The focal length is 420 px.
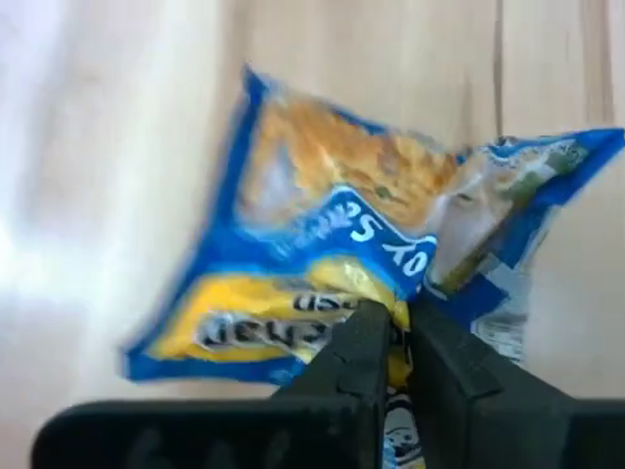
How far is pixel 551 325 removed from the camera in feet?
0.46

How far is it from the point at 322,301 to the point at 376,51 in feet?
0.40

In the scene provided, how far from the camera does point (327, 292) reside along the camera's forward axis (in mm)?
114

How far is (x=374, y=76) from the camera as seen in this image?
180 millimetres

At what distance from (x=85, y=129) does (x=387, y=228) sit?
170 mm

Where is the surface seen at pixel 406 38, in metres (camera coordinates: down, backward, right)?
(-0.085, -0.180, 0.041)

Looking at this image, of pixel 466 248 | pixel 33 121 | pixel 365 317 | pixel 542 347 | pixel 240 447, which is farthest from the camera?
pixel 33 121

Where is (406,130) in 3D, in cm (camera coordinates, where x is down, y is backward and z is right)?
(-4.2, -17.0, 3.9)

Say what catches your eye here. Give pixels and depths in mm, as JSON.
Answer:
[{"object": "blue-and-yellow Maruchan noodle packet", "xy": [326, 248], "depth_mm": 118}]

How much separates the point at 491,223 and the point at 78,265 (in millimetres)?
174

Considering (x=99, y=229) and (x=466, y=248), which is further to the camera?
(x=99, y=229)

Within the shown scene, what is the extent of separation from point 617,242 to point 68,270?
0.22 m

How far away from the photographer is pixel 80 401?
0.590 ft

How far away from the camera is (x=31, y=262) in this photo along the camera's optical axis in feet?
0.66

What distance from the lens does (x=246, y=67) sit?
198 millimetres

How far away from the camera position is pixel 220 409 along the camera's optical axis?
36 millimetres

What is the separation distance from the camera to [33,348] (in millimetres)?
191

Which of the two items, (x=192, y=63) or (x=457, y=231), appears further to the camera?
(x=192, y=63)
